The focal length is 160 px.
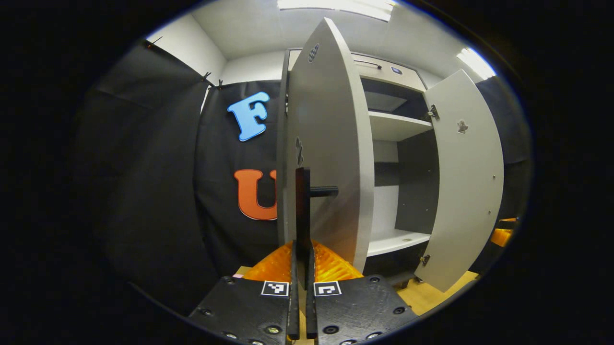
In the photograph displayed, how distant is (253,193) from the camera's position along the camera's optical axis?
73.4cm

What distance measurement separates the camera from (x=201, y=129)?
0.692m

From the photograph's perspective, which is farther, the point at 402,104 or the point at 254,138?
the point at 254,138

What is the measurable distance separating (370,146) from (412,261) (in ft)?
2.078

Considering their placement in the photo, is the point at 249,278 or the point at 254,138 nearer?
the point at 249,278

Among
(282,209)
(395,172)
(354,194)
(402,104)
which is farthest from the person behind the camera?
(395,172)

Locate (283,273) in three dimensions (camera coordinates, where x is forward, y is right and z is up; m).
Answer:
(0.084, -0.015, -0.076)

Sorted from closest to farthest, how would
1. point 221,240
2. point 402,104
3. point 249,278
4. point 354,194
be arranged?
point 249,278 < point 354,194 < point 402,104 < point 221,240

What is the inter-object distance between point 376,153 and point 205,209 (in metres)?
0.901

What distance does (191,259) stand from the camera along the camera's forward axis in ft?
1.636

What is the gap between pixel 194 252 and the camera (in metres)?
0.541

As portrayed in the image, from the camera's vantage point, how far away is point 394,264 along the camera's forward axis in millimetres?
473

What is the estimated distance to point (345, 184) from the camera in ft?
0.434

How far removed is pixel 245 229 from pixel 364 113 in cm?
81.8

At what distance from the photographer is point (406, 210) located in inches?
20.73

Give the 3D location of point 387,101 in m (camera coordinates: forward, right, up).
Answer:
(0.462, 0.311, 0.319)

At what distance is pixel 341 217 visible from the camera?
13.6cm

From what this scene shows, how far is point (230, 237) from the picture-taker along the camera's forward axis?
0.719 metres

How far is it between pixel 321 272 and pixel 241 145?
78.3cm

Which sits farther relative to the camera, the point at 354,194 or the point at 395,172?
the point at 395,172

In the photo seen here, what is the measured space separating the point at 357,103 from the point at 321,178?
100 mm

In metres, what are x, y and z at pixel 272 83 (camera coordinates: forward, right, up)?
(0.769, -0.206, 0.645)

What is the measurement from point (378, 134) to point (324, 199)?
43.5 cm
